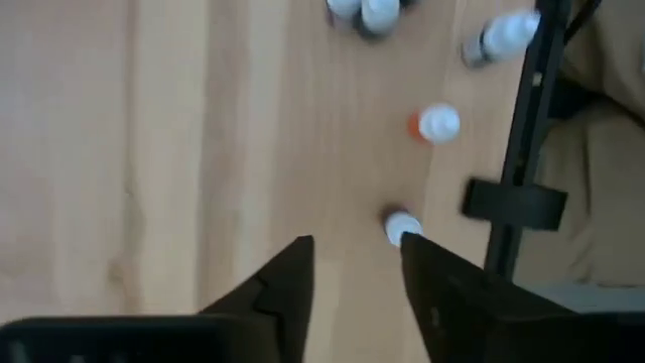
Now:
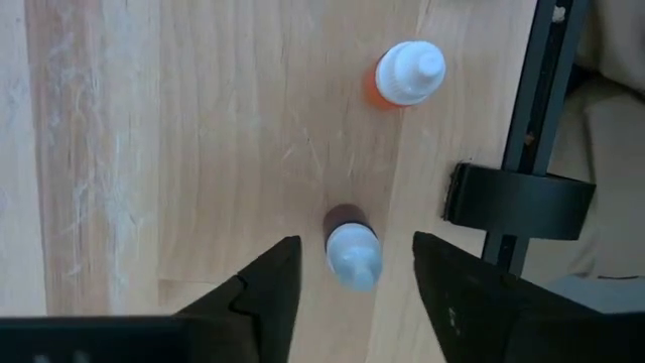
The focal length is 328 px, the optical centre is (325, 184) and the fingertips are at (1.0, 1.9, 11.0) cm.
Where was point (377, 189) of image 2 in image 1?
[416, 193]
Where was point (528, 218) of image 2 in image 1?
[520, 213]
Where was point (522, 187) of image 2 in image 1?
[514, 194]
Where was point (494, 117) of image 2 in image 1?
[494, 147]
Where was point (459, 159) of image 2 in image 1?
[471, 176]
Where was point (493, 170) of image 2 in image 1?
[493, 184]
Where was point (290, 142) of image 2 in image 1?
[360, 161]
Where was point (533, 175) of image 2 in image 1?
[522, 187]
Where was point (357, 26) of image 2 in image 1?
[404, 91]
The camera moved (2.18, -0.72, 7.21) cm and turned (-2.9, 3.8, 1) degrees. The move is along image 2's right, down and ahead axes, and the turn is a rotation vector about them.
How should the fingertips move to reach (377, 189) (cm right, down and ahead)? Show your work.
In image 1: (416, 193)
Lens distortion: small
Corrected for the turn = (416, 193) rotated by (2.9, -3.8, -1) degrees = (393, 175)
Parallax in x = 393 − 377 = 16 px
Pixels from centre = 393 − 325 = 68 px
Depth = (focal length × move right − pixels from centre × move ahead) ÷ parallax = (328 × 2.18 − 68 × 7.21) ÷ 16 = (715.04 − 490.28) ÷ 16 = 224.76 ÷ 16 = 14.0 cm
Right of the camera = (x − centre x) × depth ÷ focal length = (377 − 325) × 14.0 ÷ 328 = 2.2 cm
Down from the camera = (y − centre y) × depth ÷ focal length = (189 − 184) × 14.0 ÷ 328 = 0.2 cm
From the fingertips = (right, down, depth) − fingertips = (2.2, 0.2, 14.0) − (1.0, 1.9, 11.0) = (1.2, -1.7, 3.0) cm
Between the fingers? no
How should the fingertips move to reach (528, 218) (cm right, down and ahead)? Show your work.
In image 1: (520, 213)
Lens distortion: small
Corrected for the turn = (520, 213) rotated by (2.9, -3.8, -1) degrees = (491, 192)
Parallax in x = 491 − 528 = -37 px
Pixels from centre = 491 − 325 = 166 px
Depth = (focal length × move right − pixels from centre × move ahead) ÷ parallax = (328 × 2.18 − 166 × 7.21) ÷ (-37) = (715.04 − 1196.86) ÷ (-37) = -481.82 ÷ (-37) = 13.0 cm
Right of the camera = (x − centre x) × depth ÷ focal length = (528 − 325) × 13.0 ÷ 328 = 8.0 cm
Down from the camera = (y − centre y) × depth ÷ focal length = (218 − 184) × 13.0 ÷ 328 = 1.3 cm
From the fingertips = (right, down, depth) − fingertips = (8.0, 1.3, 13.0) − (1.0, 1.9, 11.0) = (7.0, -0.6, 2.0) cm
Between the fingers? no
